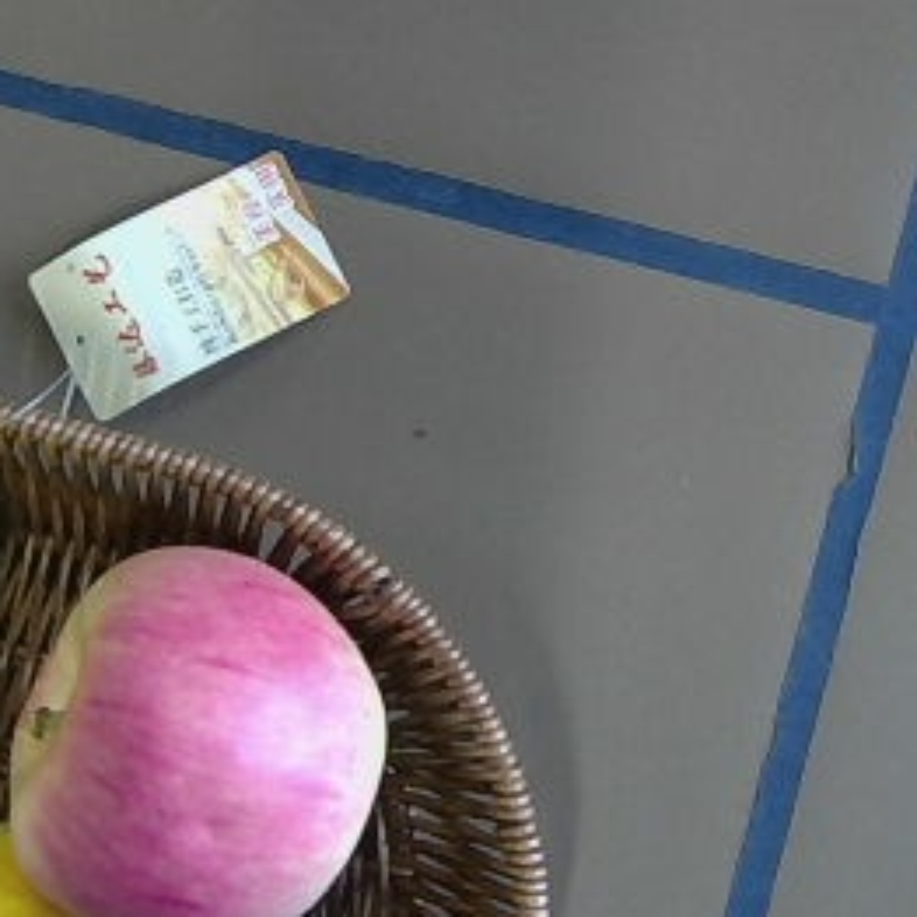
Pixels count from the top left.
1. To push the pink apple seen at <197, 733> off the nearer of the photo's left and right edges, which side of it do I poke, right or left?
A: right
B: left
A: right
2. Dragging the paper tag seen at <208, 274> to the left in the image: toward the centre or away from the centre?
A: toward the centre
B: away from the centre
B: away from the centre
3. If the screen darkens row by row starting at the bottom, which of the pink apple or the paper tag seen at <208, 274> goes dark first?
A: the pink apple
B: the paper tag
A: the pink apple
